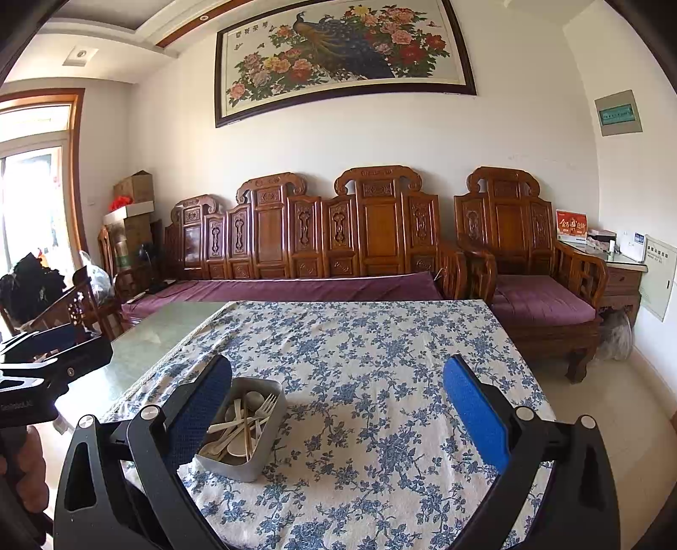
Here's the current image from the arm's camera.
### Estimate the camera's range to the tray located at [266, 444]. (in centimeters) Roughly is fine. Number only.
35

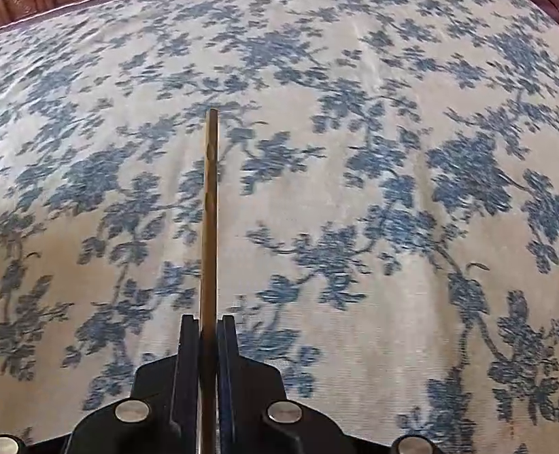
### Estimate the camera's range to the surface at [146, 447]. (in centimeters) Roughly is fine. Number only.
7

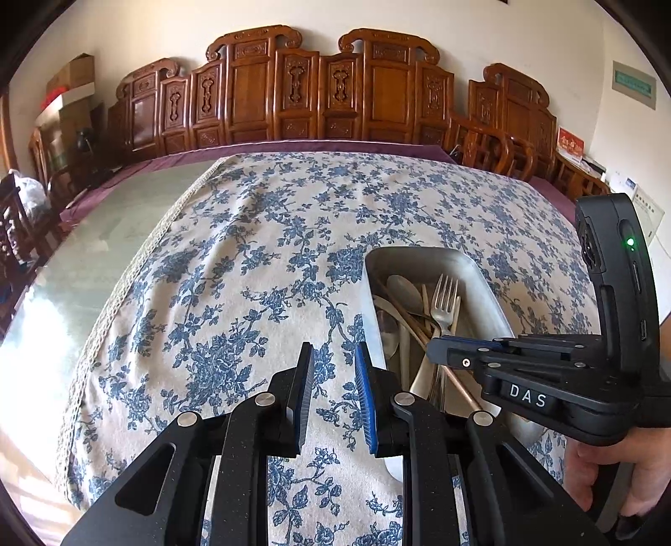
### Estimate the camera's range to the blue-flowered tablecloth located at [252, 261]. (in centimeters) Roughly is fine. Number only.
31

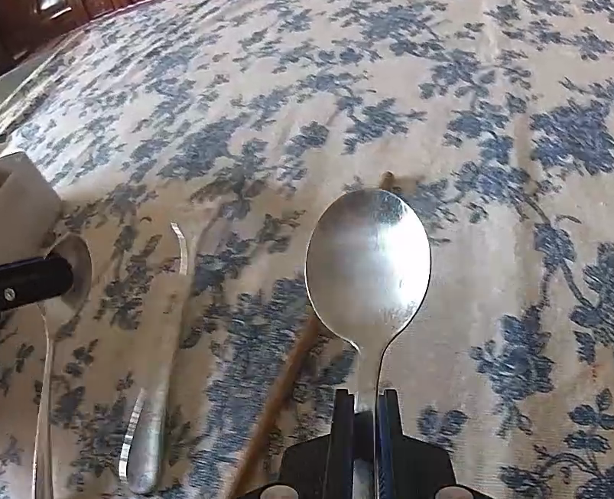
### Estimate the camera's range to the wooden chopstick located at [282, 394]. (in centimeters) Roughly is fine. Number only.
17

